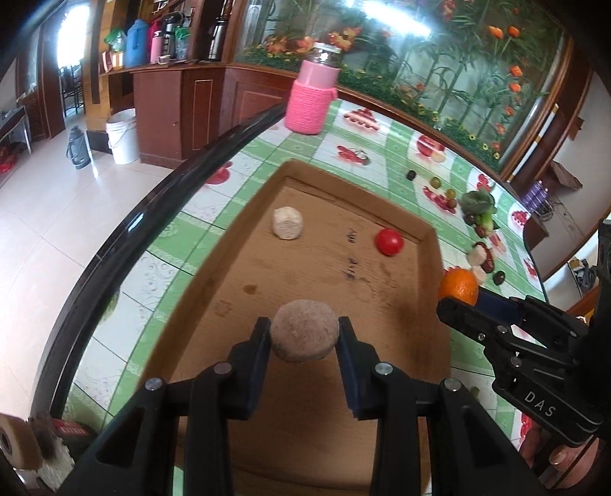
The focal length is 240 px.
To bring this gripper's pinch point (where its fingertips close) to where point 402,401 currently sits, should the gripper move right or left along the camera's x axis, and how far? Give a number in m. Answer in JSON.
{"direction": "right", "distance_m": 0.032}

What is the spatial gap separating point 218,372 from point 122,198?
152.7 cm

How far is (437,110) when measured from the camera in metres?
0.925

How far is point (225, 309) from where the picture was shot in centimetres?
17.5

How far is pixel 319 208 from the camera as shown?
27.2cm

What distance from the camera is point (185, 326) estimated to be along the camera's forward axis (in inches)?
5.74

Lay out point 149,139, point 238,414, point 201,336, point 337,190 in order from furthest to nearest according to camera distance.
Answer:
point 149,139, point 337,190, point 201,336, point 238,414

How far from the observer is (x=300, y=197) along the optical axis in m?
0.276

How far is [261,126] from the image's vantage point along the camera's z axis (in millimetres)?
369

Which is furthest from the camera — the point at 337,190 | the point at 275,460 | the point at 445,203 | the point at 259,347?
the point at 445,203

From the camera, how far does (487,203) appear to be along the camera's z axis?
0.363 meters

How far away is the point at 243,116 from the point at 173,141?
463mm

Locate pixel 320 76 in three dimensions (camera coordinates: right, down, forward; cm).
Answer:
(3.1, -31.5, 30.4)

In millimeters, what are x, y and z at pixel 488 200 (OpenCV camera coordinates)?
(397, -134, 370)

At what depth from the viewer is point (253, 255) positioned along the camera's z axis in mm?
211

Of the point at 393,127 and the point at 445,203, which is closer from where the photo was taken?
the point at 445,203

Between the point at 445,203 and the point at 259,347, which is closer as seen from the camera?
the point at 259,347

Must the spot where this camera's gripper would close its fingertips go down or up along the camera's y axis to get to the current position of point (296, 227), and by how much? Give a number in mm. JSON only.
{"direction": "up", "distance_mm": 69}

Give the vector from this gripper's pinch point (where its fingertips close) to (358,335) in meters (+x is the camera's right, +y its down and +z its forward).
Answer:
(0.049, 0.027, 0.058)

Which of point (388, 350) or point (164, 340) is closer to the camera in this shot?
point (164, 340)

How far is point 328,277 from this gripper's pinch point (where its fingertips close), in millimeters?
91

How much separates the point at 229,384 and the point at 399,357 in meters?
0.167

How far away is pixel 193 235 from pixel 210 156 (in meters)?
0.137

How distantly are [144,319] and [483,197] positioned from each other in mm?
585

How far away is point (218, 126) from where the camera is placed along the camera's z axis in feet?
3.993

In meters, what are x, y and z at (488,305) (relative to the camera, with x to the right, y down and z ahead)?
(0.137, 0.031, 0.130)

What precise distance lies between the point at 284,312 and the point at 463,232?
408 mm
